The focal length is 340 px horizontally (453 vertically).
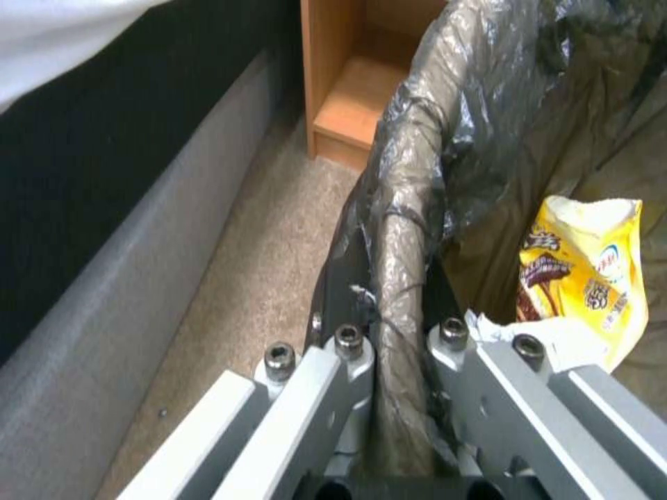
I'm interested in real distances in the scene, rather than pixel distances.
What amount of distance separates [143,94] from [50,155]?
9.6 cm

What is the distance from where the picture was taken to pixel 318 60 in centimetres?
58.0

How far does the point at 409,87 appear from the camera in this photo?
0.373 feet

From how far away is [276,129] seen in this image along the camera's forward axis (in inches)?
28.00

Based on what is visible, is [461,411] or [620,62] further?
[620,62]

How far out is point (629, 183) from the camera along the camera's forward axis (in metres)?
0.199

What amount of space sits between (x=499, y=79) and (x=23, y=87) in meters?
0.280

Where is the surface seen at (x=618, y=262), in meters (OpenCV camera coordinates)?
(0.182, 0.005, 0.212)

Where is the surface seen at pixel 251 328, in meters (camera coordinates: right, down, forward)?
(-0.122, 0.087, 0.513)

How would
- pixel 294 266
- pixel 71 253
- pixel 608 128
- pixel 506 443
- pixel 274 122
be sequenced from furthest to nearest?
pixel 274 122 > pixel 294 266 > pixel 71 253 > pixel 608 128 > pixel 506 443

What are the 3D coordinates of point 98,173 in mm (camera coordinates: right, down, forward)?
(-213, -54, 304)

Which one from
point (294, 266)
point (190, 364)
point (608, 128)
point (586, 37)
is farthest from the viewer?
point (294, 266)

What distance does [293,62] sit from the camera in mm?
747

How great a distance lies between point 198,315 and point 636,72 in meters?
0.522

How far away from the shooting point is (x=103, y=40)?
0.828 ft

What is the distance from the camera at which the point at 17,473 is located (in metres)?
0.301

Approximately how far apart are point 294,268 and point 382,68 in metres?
0.382

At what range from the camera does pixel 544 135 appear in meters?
0.196

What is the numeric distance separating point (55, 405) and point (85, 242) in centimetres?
12.4

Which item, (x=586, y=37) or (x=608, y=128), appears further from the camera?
(x=608, y=128)

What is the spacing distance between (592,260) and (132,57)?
0.384 meters

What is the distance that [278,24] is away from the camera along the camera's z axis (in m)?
0.545

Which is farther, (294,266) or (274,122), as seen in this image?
(274,122)
